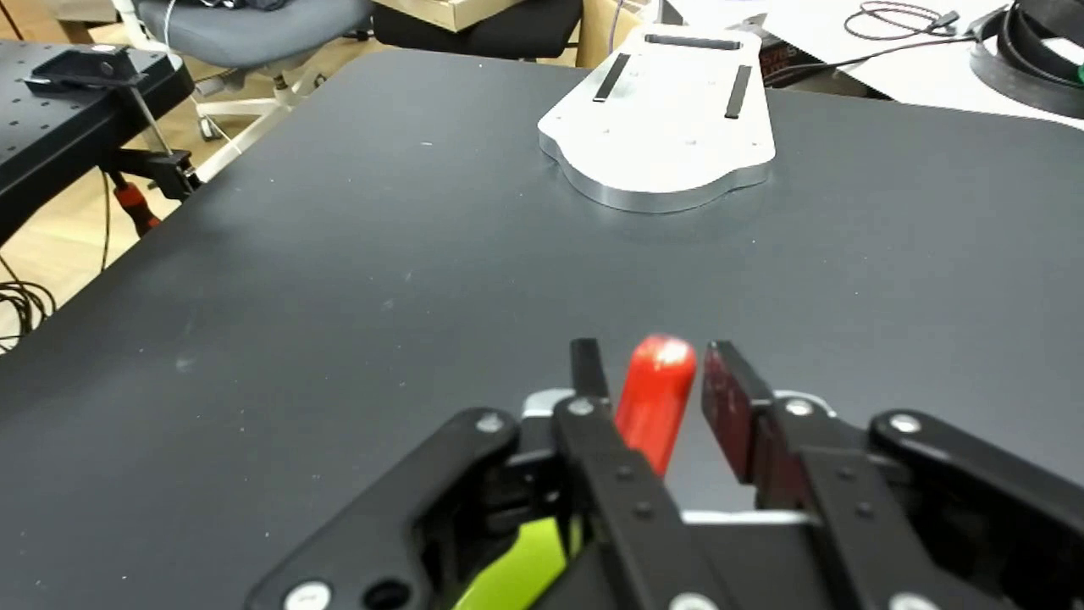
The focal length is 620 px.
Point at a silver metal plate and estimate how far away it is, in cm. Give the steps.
Location: (653, 153)
Edges: (539, 134), (766, 103)
Size in the image = √((766 − 539)² + (134 − 103)²) = 229 px
Real size ≈ 19.3 cm
Distance from the camera = focal length × real size / size in the image = 620 × 19.3 / 229 = 52.3 cm
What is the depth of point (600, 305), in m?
0.399
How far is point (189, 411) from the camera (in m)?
0.357
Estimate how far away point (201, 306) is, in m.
0.416
